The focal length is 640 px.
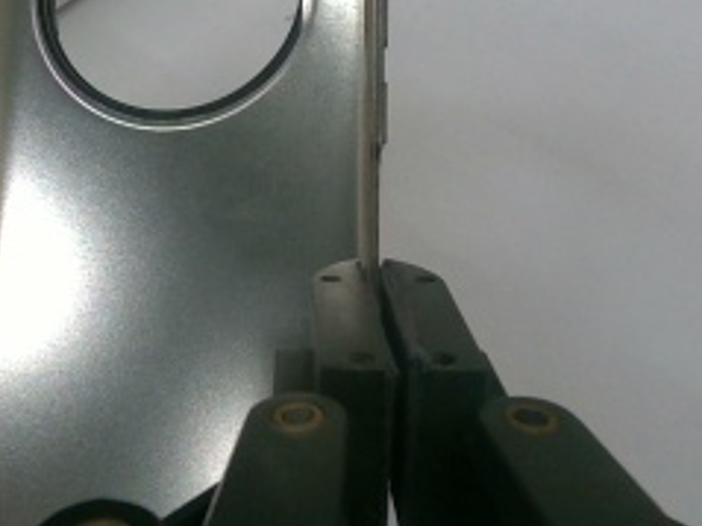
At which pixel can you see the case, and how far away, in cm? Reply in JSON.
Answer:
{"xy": [133, 271], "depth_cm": 9.8}

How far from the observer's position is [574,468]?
0.063 meters

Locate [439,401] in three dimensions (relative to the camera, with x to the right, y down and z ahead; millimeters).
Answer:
(10, 16, 74)

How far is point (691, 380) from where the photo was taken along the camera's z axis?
196 millimetres

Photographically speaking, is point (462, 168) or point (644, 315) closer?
point (644, 315)

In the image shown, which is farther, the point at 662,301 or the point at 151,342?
the point at 662,301

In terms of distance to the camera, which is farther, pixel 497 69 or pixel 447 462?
pixel 497 69

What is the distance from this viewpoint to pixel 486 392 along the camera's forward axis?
7.6 centimetres

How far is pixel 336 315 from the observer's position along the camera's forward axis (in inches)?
3.34

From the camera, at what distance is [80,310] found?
0.096m

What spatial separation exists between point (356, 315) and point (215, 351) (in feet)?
0.082

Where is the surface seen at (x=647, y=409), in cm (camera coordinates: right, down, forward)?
(8.7, 4.4, 19.2)

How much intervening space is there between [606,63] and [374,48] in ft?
0.623

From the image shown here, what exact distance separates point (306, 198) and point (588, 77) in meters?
0.202

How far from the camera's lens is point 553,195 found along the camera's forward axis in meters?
0.234

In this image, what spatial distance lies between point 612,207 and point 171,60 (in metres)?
0.194

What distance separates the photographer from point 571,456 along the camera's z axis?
2.56 inches

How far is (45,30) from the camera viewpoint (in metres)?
0.104
